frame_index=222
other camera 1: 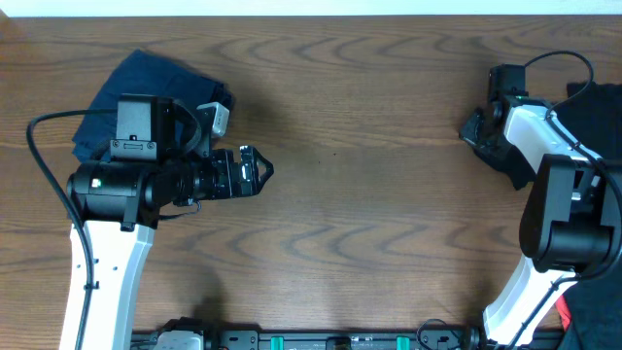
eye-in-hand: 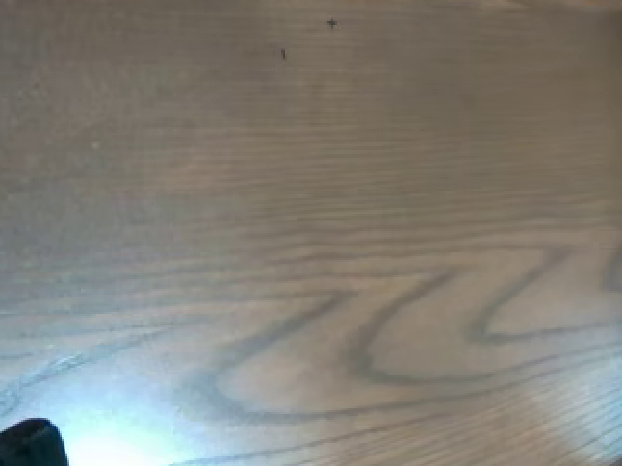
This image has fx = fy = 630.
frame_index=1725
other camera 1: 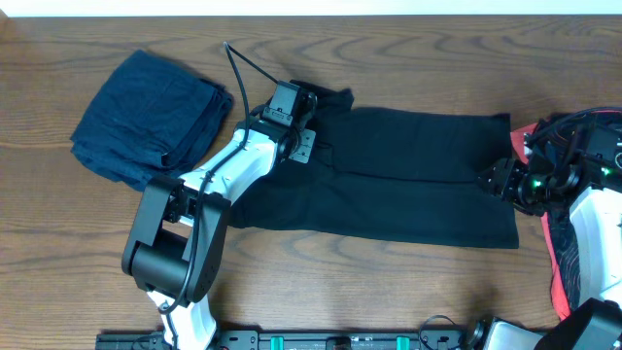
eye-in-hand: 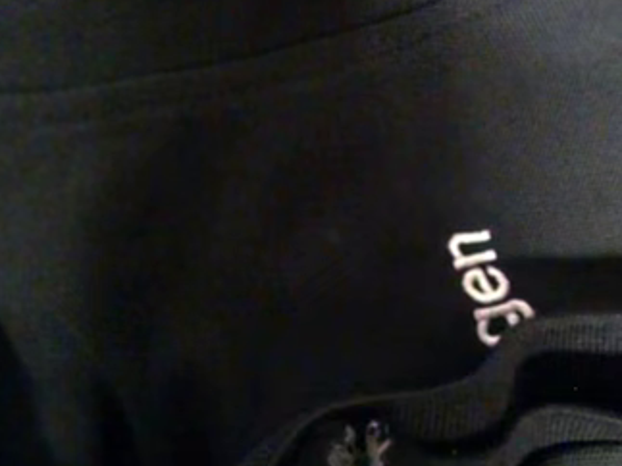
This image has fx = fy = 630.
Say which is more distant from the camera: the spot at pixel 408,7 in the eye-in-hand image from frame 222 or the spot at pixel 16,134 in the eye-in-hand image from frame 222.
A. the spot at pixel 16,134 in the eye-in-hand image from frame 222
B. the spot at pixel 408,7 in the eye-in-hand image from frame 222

B

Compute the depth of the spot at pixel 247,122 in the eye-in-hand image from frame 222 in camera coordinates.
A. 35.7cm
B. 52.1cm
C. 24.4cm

A

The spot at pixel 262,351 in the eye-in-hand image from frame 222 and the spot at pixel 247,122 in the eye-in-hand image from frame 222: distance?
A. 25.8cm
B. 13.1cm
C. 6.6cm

B

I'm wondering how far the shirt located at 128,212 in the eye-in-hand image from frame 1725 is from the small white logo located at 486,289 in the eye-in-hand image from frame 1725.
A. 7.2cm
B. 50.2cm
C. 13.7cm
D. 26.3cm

A

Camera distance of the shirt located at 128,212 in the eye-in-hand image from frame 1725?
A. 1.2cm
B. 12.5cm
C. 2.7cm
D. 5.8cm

B

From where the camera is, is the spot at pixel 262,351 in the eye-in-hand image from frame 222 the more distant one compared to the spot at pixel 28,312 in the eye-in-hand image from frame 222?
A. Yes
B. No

A

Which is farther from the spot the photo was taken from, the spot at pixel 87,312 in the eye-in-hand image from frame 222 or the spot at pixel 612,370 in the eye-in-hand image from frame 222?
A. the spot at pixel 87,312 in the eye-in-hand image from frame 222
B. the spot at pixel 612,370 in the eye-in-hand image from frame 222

B

